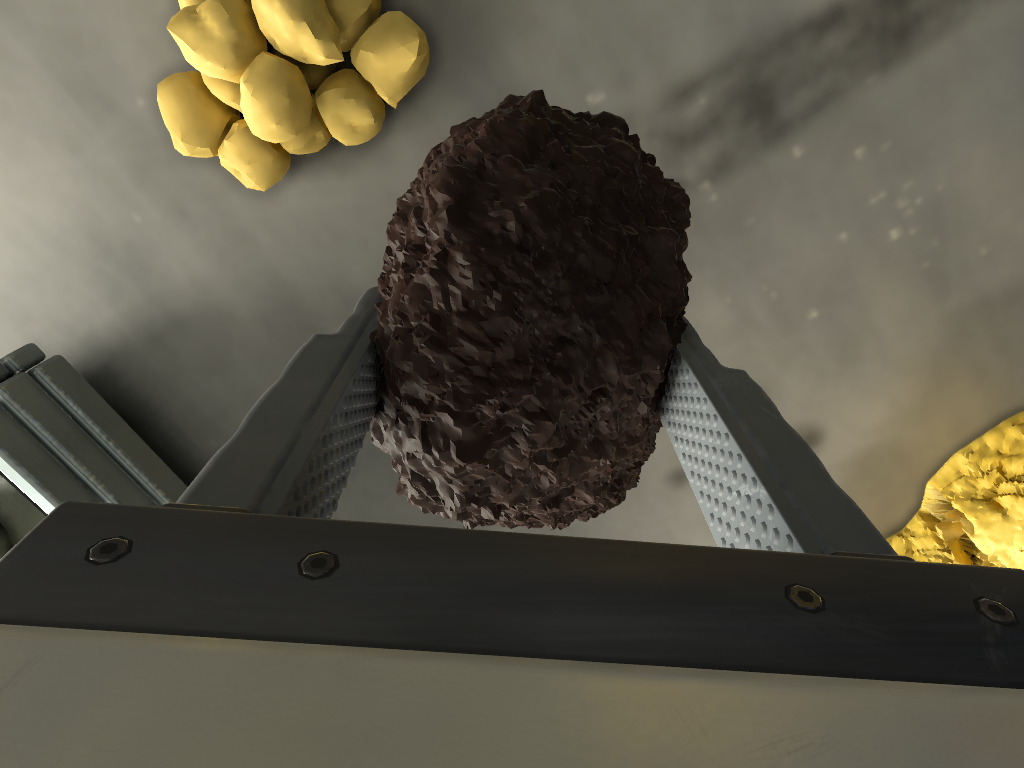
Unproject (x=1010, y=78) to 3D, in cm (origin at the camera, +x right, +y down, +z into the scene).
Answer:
(19.2, -11.8, 23.3)

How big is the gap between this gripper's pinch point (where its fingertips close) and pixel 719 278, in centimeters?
11.2

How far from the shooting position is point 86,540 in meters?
0.071

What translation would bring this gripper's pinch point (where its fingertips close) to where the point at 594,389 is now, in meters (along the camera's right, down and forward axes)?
(0.018, 0.019, -0.045)

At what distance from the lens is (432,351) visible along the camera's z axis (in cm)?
13.9

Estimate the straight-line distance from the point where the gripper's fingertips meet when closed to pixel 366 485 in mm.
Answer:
157

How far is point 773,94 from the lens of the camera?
0.236 metres

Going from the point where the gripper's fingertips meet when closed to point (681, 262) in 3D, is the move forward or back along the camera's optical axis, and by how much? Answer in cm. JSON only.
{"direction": "back", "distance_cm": 3.8}

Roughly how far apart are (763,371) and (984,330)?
3.94 inches

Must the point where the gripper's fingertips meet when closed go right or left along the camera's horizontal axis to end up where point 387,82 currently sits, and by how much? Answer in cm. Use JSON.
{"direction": "left", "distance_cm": 4.9}

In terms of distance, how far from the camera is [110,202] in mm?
256

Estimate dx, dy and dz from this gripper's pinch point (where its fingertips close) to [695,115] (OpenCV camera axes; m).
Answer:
(0.068, -0.089, 0.032)

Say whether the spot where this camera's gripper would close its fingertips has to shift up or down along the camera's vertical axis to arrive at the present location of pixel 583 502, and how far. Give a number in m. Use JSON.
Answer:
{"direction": "down", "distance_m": 0.057}

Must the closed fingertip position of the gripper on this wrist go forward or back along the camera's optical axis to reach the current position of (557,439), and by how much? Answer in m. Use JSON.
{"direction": "back", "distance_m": 0.043}

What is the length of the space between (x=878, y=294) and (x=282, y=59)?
26.1 centimetres

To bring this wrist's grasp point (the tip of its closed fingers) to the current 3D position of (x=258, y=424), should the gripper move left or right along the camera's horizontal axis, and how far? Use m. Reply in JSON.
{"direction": "left", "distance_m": 0.053}

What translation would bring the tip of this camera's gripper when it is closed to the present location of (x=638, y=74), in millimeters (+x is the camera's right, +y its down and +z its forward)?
(44, -102, 26)

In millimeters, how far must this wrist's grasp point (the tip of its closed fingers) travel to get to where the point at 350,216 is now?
104

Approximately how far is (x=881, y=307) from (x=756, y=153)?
0.095 m

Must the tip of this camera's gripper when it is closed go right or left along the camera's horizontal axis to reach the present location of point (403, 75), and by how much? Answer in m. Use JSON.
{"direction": "left", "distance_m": 0.043}
